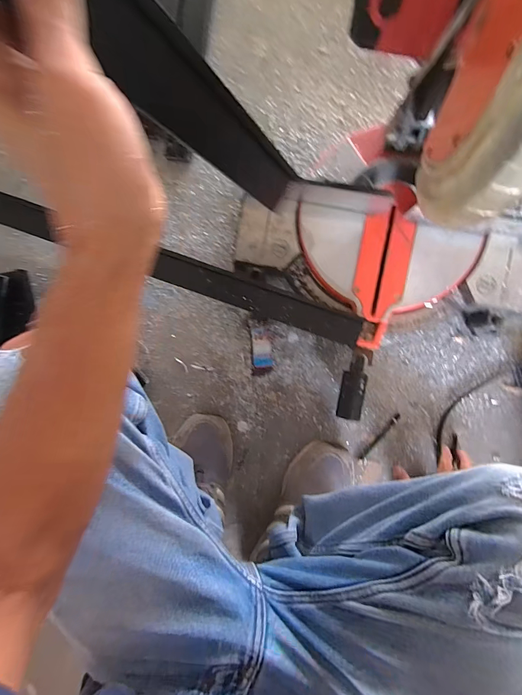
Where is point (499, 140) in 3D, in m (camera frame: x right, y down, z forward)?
(0.152, -0.132, 0.222)

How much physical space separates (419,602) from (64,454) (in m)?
0.28

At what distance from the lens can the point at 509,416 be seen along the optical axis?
22.59 inches

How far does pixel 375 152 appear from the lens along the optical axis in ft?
1.63

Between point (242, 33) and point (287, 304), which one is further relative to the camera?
point (242, 33)

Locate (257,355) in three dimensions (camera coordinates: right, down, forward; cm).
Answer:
(-0.6, 1.3, 58.4)

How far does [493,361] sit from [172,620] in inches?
22.64

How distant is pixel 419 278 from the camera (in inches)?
19.91

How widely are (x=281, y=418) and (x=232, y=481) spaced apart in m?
0.14

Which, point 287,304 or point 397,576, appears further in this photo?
point 287,304

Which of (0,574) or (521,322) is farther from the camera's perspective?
(521,322)

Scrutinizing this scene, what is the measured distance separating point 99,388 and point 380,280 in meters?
0.42

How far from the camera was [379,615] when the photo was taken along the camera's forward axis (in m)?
0.29

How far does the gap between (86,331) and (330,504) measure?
38.8cm

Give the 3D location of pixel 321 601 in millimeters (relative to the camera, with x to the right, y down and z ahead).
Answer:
(58, 245, 334)

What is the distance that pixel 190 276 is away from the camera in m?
0.50

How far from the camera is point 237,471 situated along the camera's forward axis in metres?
0.60

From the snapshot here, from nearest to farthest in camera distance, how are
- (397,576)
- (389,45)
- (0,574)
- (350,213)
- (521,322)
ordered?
(0,574) → (397,576) → (389,45) → (350,213) → (521,322)

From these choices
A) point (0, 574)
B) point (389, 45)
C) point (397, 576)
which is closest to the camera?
point (0, 574)

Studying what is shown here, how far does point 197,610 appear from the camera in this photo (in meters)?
0.32

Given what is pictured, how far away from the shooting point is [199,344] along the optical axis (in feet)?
1.95

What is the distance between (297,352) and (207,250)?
0.756ft

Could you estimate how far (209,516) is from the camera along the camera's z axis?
477 millimetres
